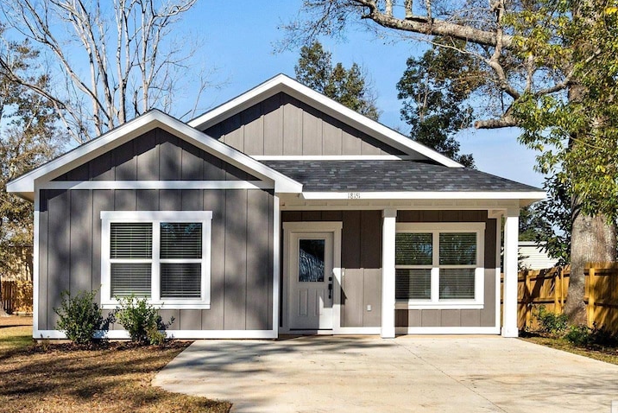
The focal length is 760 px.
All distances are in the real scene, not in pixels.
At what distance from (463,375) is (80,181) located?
754 centimetres

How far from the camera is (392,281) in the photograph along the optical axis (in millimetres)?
14547

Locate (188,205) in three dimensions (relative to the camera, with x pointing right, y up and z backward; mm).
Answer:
(-2173, 24, -13644)

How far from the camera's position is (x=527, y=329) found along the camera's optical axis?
20763 mm

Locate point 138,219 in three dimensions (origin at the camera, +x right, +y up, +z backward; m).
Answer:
(-3.06, -0.24, -13.58)

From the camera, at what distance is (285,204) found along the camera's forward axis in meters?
15.2

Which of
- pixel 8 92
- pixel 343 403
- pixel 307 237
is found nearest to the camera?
pixel 343 403

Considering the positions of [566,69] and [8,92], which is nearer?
[566,69]

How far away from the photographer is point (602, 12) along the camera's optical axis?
11.8 meters

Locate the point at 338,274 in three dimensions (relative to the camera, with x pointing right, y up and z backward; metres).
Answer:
(0.61, -1.39, -15.54)

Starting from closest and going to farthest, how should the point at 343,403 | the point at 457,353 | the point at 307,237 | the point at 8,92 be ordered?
1. the point at 343,403
2. the point at 457,353
3. the point at 307,237
4. the point at 8,92

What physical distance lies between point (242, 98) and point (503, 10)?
27.8 feet

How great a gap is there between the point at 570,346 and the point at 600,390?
5966mm

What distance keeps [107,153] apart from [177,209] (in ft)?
5.36

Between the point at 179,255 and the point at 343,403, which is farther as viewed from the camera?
the point at 179,255

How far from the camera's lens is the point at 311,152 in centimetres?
1700

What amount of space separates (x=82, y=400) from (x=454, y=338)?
8.75 m

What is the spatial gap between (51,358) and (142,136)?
4.23 metres

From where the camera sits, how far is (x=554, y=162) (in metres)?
12.2

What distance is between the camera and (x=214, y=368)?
34.7 feet

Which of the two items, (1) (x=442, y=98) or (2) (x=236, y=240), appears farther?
(1) (x=442, y=98)

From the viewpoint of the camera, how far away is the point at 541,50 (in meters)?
12.5

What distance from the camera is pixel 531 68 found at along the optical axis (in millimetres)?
19406
